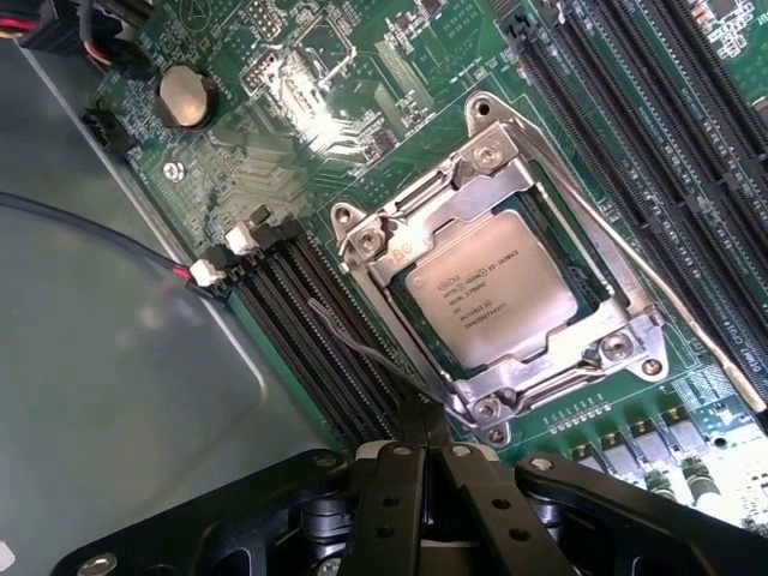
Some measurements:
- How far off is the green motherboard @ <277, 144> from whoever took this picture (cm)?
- 16.5 centimeters
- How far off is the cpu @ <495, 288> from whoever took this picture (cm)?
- 14.7 centimeters
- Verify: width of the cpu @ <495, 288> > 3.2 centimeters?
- Yep
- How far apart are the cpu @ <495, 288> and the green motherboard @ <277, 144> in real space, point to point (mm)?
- 89 millimeters
